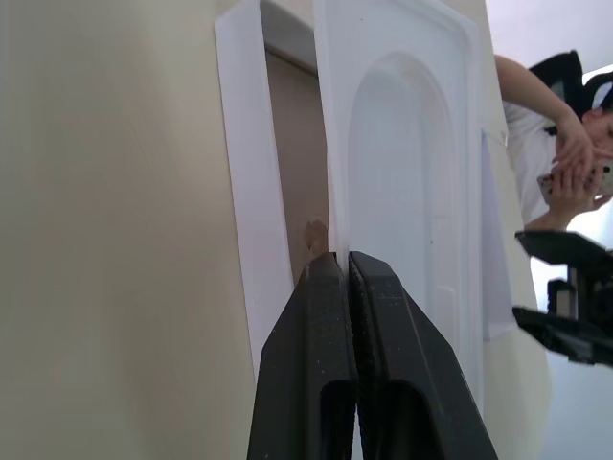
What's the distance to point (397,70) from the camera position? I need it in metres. Around 0.135 metres
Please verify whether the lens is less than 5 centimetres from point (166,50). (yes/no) No
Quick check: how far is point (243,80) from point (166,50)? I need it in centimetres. Around 3.2 centimetres
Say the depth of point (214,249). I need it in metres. Around 0.136 metres
